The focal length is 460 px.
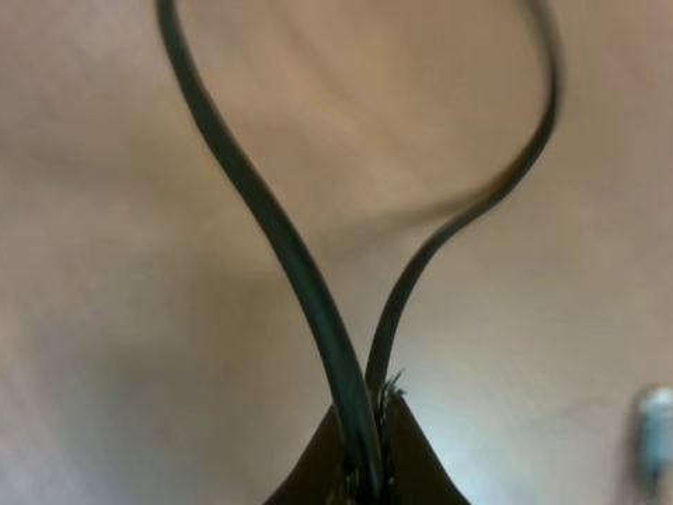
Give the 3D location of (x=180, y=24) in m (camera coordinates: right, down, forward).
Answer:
(-0.059, -0.087, 0.178)

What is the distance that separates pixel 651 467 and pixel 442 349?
105 mm

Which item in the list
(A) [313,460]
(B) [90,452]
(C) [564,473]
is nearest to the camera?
(A) [313,460]

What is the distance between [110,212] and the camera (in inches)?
6.37

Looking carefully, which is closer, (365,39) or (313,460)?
(313,460)

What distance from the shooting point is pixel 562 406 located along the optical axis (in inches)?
6.89

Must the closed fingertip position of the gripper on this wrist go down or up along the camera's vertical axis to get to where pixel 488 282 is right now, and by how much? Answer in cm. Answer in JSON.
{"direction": "up", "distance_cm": 2.2}

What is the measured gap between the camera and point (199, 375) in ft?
0.513

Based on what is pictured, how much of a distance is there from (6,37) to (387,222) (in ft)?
0.484

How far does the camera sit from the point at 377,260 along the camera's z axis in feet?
0.570

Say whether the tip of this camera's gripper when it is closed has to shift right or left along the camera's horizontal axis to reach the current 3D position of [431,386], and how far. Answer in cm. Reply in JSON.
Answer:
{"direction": "right", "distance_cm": 2.8}

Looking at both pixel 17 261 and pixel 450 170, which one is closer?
pixel 17 261

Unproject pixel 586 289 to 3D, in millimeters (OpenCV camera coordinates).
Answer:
(108, 16, 186)

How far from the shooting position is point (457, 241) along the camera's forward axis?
181 millimetres

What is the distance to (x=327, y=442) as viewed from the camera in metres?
0.069

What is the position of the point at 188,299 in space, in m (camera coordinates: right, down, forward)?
(-0.050, 0.016, 0.160)

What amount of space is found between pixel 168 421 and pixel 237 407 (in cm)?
2.2

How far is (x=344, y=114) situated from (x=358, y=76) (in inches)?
0.73

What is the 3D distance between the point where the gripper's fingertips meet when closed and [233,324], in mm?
80

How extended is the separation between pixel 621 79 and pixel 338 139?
148mm

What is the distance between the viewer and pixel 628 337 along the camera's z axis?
186mm

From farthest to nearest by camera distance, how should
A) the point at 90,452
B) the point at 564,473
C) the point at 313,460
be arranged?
the point at 564,473 → the point at 90,452 → the point at 313,460

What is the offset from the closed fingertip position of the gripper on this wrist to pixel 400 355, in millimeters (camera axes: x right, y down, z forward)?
(16, 4, 73)

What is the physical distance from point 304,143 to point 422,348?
90mm

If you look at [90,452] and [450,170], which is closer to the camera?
[90,452]

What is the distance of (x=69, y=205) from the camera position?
0.526 feet

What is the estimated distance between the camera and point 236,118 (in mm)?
175
